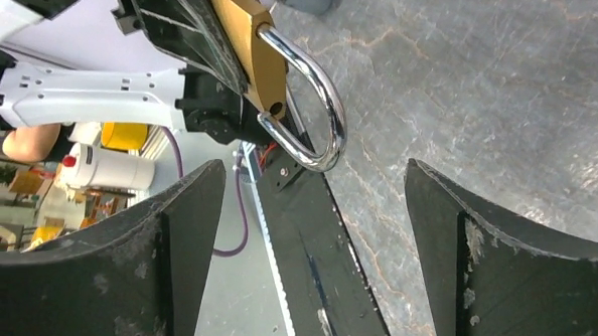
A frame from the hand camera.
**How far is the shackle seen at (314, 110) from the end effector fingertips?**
approx. 383 mm

